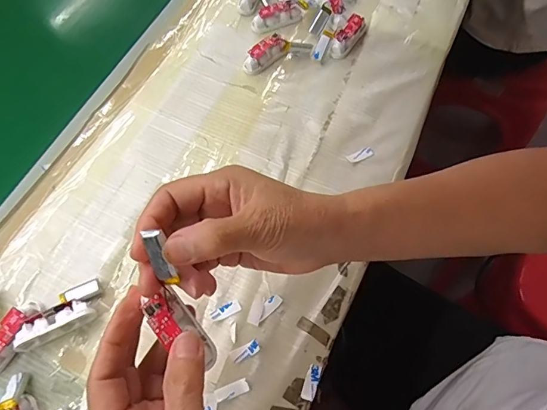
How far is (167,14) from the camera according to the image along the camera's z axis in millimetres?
519

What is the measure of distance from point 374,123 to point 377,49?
0.10 m

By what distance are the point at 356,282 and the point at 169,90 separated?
29.0 cm

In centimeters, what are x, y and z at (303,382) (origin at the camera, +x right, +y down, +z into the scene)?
(2.4, 14.1, 32.7)

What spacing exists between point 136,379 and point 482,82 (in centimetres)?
83.2

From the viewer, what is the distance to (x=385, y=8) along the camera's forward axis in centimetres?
50.8

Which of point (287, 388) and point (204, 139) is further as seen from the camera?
point (204, 139)

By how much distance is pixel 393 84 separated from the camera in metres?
0.45

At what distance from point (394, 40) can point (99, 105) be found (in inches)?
13.60

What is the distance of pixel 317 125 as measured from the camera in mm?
436

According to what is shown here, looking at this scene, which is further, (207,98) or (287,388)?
(207,98)

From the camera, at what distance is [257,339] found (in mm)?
342

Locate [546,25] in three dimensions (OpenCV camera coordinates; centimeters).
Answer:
(46.0, -30.3, 69.3)

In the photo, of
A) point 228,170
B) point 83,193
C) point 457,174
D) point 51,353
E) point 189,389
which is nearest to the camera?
point 189,389

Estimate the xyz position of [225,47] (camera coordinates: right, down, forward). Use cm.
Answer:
(-5.6, -18.6, 48.8)

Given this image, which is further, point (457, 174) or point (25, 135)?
point (25, 135)

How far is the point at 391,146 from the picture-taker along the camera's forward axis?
0.42 metres

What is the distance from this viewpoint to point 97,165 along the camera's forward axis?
0.42 m

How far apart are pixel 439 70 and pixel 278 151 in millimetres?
210

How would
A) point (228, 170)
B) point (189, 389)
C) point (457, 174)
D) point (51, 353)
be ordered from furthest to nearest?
point (51, 353) → point (457, 174) → point (228, 170) → point (189, 389)

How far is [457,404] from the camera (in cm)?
36.6

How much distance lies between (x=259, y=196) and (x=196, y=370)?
104mm

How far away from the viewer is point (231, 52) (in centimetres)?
48.5
